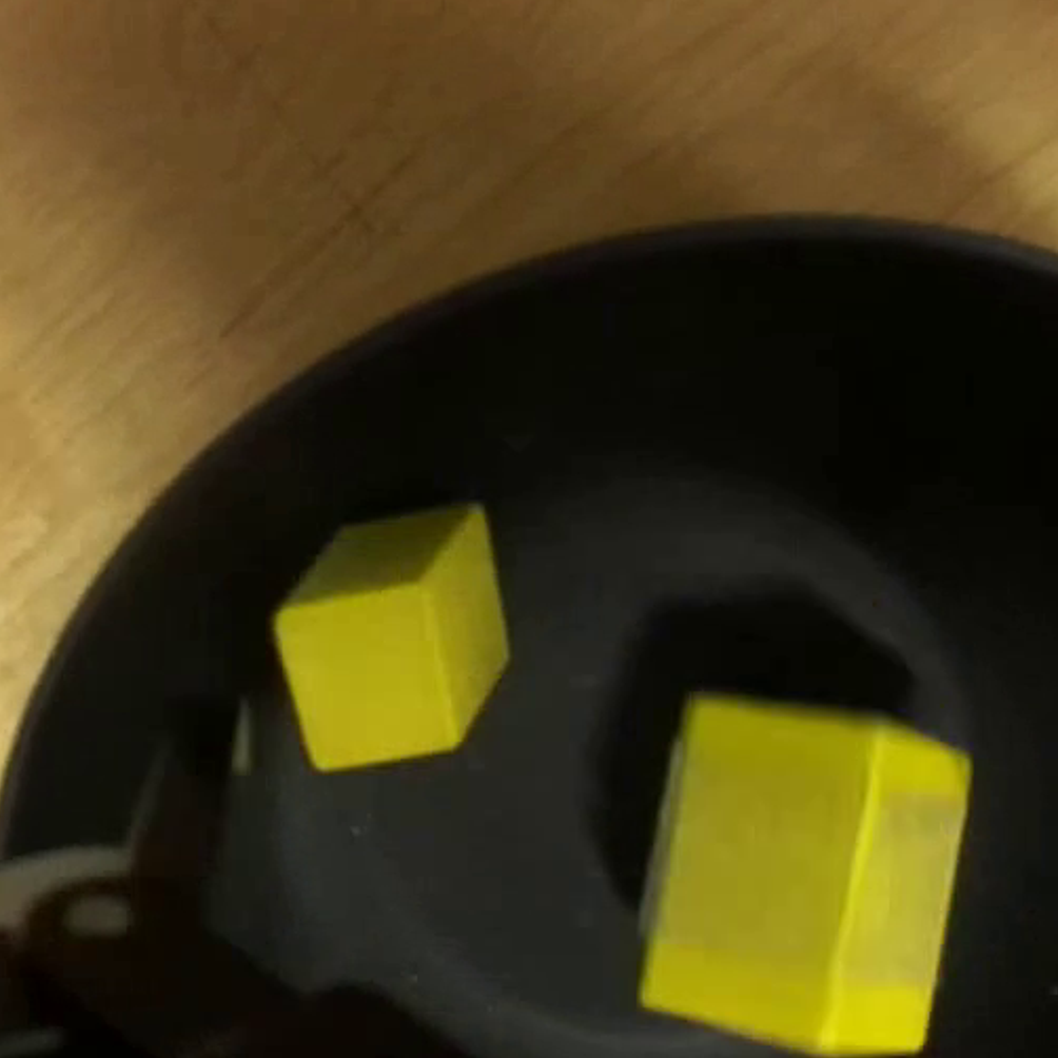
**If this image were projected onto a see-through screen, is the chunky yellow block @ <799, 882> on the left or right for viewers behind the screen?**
left

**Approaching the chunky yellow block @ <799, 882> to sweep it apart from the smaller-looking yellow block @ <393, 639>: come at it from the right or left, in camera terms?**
left

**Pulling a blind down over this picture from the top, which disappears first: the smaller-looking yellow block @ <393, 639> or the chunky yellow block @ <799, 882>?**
the smaller-looking yellow block

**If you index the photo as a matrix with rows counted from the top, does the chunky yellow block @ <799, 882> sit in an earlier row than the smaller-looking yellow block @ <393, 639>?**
no

